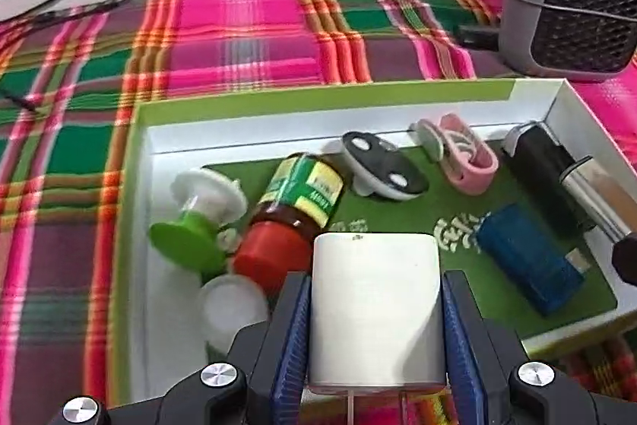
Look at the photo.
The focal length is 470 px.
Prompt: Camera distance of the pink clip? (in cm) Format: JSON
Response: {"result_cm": 23}

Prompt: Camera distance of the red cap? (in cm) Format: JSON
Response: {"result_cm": 17}

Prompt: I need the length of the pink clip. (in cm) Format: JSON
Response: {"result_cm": 5}

